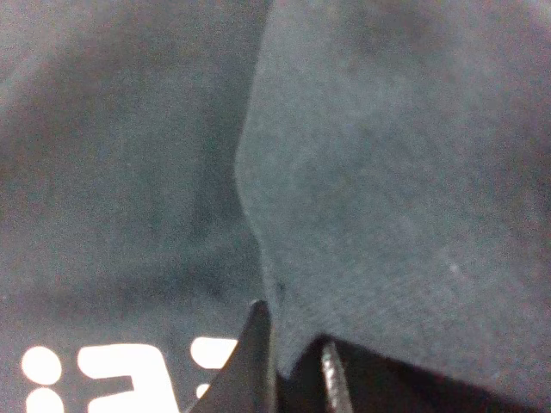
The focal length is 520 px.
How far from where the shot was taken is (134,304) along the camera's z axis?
167 mm
